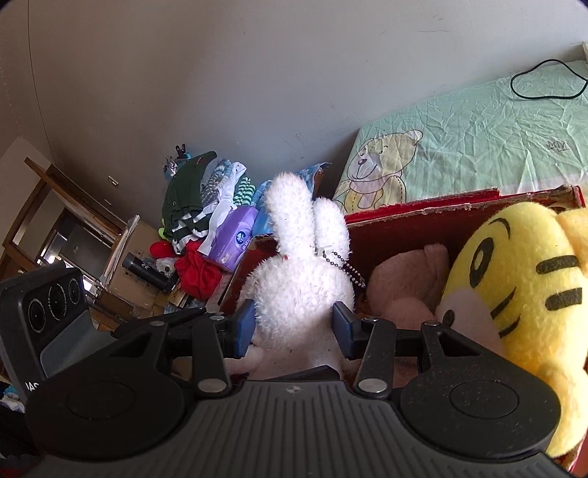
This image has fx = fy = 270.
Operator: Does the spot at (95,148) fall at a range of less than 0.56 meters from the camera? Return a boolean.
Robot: false
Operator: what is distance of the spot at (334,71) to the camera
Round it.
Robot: approximately 0.49 meters
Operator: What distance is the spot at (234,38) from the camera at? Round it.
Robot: approximately 0.48 meters
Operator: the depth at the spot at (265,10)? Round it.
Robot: approximately 0.40 meters
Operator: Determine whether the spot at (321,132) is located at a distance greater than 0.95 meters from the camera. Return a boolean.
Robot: false
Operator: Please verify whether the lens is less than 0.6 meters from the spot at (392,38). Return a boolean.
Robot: true
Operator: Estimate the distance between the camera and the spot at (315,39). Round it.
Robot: approximately 0.44 meters
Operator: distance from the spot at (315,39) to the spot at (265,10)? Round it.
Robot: approximately 0.12 meters
